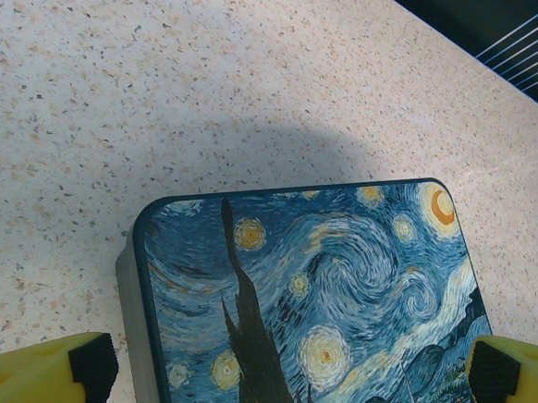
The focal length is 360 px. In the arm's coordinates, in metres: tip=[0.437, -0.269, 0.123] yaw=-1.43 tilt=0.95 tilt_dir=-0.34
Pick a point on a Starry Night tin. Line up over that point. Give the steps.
Starry Night tin: pixel (311, 276)
Going straight down, the gripper lands at: (234, 351)
Error right in the image: about 0.031 m
Error up in the image: about 0.028 m
Image right, in the arm's axes = (cos(yaw), sin(yaw)) = (cos(-1.43), sin(-1.43)) = (0.140, -0.990)
Image up, in the arm's axes = (-sin(yaw), cos(yaw)) = (0.990, 0.140)
Move = error right * image right + error up * image up = 0.031 * (0.140, -0.990) + 0.028 * (0.990, 0.140) = (0.032, -0.027) m
New position = tip + move = (0.437, -0.269) + (0.032, -0.027) = (0.469, -0.296) m
Distance to move = sqrt(0.032^2 + (-0.027)^2) = 0.042 m
Lined up before moving (within 0.02 m)? 0.042 >= 0.02, so no
